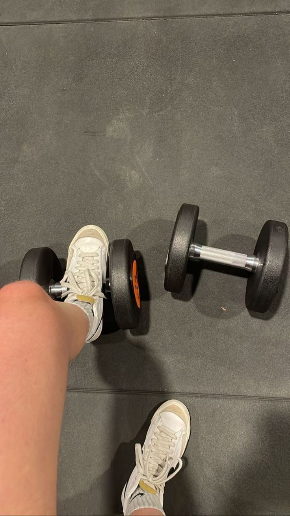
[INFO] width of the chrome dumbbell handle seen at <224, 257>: 31 mm
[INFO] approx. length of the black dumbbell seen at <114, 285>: 256 mm
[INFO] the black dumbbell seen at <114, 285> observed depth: 956 mm
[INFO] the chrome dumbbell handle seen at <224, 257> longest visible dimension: 152 mm
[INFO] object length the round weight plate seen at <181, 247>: 184 mm
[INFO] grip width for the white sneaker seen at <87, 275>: 94 mm
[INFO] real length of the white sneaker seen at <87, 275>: 264 mm
